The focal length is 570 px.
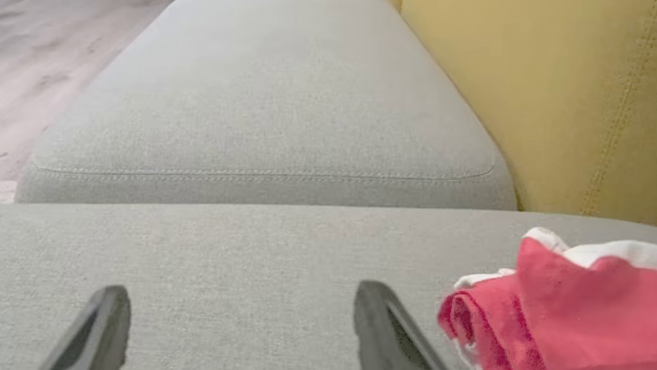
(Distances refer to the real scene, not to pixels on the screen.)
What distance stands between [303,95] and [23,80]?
1.621 m

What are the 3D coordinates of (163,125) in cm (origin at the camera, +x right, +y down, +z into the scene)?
(-18.7, -6.8, 63.2)

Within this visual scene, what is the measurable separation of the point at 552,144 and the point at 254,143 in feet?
0.993

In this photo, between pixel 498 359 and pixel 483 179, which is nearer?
pixel 498 359

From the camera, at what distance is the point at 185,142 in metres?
0.608

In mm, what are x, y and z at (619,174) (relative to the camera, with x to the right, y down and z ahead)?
(265, -7, 571)

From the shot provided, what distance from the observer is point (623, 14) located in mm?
538

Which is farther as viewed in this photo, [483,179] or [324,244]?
[483,179]

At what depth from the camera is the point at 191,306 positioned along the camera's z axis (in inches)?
12.15

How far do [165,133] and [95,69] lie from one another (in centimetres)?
164.5

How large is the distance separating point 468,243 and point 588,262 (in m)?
0.172

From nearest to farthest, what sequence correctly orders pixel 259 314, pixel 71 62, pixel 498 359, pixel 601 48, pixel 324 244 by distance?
pixel 498 359 → pixel 259 314 → pixel 324 244 → pixel 601 48 → pixel 71 62

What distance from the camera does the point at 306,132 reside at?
63.2 centimetres

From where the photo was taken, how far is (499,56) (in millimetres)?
775

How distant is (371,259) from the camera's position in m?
0.375

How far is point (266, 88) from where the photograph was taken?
2.367 ft

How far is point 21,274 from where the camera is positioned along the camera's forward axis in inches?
12.73

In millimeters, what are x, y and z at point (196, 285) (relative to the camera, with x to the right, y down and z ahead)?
(-79, 60, 329)

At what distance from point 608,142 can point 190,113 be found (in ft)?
1.394

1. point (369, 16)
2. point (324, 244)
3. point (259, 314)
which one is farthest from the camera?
point (369, 16)

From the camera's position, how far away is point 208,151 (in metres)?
0.598

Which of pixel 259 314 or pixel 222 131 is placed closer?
pixel 259 314

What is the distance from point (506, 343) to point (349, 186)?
38.7 centimetres
